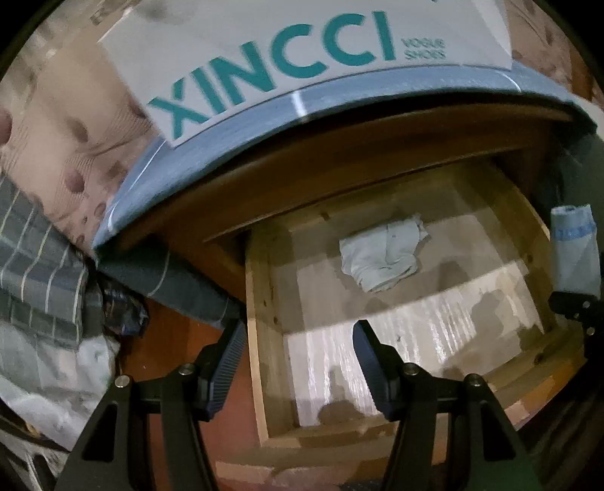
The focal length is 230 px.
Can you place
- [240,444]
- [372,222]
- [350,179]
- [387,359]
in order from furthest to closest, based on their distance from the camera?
1. [240,444]
2. [372,222]
3. [350,179]
4. [387,359]

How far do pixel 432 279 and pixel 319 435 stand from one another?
8.24 inches

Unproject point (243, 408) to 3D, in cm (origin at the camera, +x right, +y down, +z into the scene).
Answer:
(-13.6, 36.9, 48.0)

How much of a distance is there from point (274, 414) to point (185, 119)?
0.253m

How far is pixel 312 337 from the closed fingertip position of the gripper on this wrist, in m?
0.142

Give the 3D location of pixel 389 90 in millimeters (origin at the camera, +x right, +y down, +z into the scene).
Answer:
(37, -69, 71)

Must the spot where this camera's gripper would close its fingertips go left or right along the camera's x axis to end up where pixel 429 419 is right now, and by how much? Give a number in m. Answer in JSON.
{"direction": "right", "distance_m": 0.038}

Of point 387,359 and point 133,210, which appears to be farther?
point 133,210

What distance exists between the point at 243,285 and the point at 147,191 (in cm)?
18.3

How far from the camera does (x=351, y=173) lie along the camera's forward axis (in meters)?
0.160

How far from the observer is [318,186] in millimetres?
167

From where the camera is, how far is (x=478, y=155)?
0.485 ft

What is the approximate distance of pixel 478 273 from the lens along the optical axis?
22.2cm

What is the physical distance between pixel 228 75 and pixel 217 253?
6.54 inches

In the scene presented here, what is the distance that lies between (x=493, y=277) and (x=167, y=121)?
0.362 meters

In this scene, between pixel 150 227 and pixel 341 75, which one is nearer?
pixel 341 75

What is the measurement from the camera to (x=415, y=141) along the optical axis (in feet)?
0.446

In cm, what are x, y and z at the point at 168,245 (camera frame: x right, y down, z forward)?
(-12.0, -1.3, 19.0)

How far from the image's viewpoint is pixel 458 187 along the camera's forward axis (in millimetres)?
289

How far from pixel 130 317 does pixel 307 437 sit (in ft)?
2.636

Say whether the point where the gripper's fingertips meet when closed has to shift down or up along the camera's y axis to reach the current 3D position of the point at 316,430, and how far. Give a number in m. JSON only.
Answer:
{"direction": "down", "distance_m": 0.129}

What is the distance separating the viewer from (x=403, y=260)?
23.5 cm

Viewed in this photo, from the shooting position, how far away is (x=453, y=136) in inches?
5.18

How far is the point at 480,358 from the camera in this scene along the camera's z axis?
17.6 cm

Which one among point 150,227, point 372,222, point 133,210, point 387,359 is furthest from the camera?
point 372,222

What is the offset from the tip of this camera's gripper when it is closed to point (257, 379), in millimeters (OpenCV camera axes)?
(-36, 74, 58)
